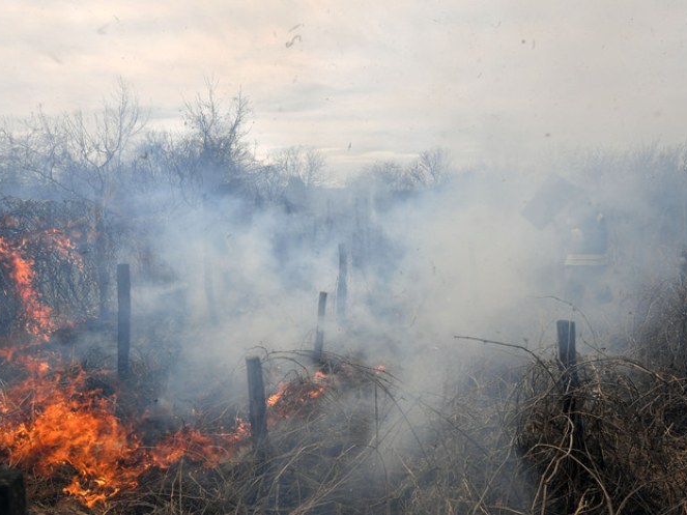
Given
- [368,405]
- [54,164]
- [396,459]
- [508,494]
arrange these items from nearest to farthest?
[508,494] < [396,459] < [368,405] < [54,164]

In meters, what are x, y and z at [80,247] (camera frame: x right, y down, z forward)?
(-5.14, -0.20, 9.74)

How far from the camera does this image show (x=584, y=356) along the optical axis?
4.59 m

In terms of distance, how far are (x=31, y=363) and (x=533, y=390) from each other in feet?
19.6

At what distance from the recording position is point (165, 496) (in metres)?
4.18

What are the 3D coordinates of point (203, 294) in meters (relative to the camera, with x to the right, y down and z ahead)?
(-3.69, 0.98, 13.11)

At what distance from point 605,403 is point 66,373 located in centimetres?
582

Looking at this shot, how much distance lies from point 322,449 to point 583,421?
222 centimetres

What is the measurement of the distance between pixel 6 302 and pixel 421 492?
6.64 m

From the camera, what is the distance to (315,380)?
6375mm

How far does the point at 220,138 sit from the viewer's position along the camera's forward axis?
15.0 m

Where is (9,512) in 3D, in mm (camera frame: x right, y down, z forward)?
(-1431, 1093, 2145)

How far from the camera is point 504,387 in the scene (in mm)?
6323

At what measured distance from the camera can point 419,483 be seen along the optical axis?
13.7 ft

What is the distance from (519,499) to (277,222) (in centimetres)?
1225

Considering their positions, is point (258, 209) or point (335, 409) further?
point (258, 209)

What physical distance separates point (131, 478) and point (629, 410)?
4183 mm

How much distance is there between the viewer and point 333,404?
5226mm

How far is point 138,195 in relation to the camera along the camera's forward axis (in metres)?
13.9

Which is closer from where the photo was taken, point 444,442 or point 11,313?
point 444,442

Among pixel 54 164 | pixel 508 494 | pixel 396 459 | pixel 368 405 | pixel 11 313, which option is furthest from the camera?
pixel 54 164

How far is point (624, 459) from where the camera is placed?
3.68 metres

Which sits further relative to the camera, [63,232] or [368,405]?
[63,232]
